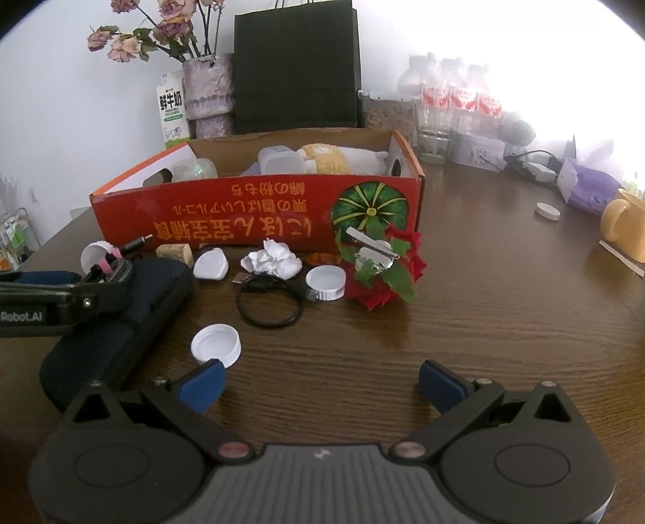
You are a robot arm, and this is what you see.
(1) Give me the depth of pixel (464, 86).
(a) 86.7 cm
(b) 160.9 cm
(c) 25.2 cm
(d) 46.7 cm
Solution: (d) 46.7 cm
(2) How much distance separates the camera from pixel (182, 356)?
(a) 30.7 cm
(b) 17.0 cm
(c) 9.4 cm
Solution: (b) 17.0 cm
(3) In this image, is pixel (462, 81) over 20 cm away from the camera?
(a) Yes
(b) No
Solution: (a) Yes
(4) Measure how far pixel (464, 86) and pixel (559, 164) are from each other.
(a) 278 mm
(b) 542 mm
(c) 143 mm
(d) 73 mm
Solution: (a) 278 mm
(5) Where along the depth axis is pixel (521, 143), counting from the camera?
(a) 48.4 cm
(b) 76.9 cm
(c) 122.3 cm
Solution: (a) 48.4 cm
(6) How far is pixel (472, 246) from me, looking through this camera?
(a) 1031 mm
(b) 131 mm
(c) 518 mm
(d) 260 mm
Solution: (d) 260 mm
